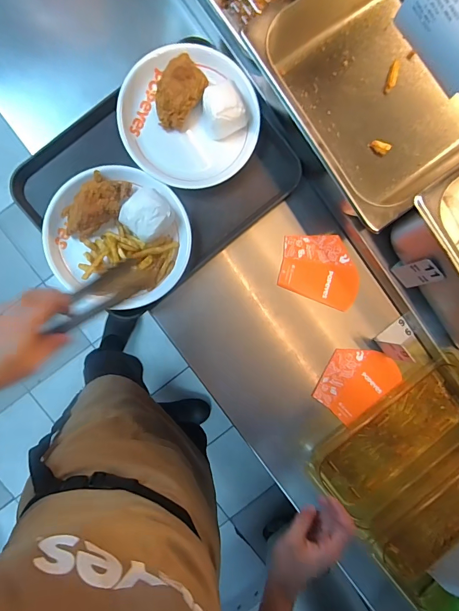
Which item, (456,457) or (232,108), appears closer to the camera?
(232,108)

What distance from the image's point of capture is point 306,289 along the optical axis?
0.660m

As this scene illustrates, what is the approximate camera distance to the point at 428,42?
0.305m

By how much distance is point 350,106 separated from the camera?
63.9 cm

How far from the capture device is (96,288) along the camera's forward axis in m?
0.444

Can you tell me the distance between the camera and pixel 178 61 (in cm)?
60.5

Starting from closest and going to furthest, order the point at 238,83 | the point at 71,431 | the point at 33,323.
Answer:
the point at 33,323
the point at 71,431
the point at 238,83

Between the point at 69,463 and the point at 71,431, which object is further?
the point at 71,431

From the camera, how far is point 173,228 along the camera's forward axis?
61.7 cm

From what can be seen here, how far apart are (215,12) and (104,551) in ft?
2.427

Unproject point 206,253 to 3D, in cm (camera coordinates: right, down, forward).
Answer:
(-4.1, -8.6, 63.0)

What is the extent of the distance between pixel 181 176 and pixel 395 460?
0.613 metres

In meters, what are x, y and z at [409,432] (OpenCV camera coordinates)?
(0.319, 0.228, 0.651)

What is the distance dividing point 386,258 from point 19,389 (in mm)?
1312

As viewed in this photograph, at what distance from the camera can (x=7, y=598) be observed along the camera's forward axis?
19.8cm

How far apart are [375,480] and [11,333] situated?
2.040ft

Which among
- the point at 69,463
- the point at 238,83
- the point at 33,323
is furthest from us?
the point at 238,83

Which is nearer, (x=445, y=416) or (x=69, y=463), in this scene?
(x=69, y=463)

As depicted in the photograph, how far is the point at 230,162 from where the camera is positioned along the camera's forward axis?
62.7 centimetres

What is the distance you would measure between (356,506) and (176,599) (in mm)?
476

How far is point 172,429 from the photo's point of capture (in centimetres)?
72.2

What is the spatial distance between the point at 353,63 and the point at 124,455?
701 millimetres

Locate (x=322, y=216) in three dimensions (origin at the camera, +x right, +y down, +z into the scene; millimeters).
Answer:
(166, -156, 685)
